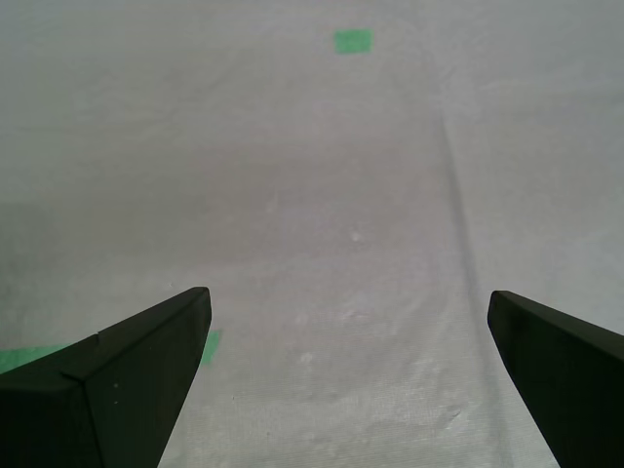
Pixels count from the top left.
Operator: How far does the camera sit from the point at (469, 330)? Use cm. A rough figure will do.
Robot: It's about 24 cm away.
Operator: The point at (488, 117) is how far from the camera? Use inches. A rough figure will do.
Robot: I'd say 11 in.
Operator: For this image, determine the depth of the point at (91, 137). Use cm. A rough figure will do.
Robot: Depth: 25 cm.
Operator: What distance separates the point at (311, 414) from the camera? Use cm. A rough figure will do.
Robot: It's 22 cm away.
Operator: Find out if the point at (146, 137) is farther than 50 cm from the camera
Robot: No.
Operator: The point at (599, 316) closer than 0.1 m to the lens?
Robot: No.
